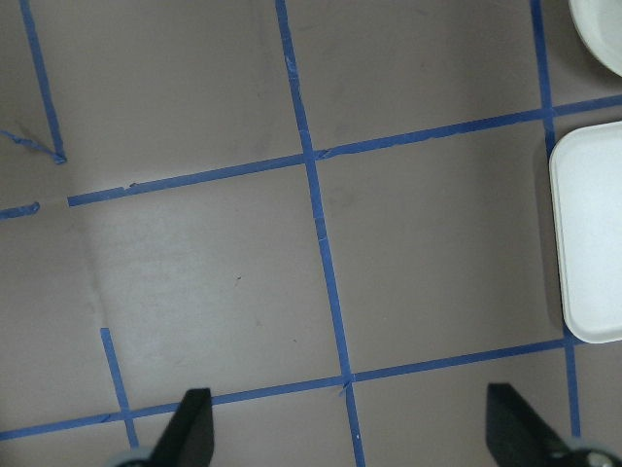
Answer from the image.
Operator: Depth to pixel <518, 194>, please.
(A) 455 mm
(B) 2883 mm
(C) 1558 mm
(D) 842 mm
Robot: (A)
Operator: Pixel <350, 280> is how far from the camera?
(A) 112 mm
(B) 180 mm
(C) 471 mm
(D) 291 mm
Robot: (C)
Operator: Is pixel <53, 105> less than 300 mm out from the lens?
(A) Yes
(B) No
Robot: (B)
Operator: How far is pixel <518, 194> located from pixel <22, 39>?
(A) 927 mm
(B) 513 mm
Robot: (B)
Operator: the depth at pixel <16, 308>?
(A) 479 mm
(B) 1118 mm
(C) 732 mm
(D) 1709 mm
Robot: (A)
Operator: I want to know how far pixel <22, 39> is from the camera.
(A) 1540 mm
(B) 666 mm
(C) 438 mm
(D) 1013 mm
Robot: (C)
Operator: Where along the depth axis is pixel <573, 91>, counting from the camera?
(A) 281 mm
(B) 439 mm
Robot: (B)
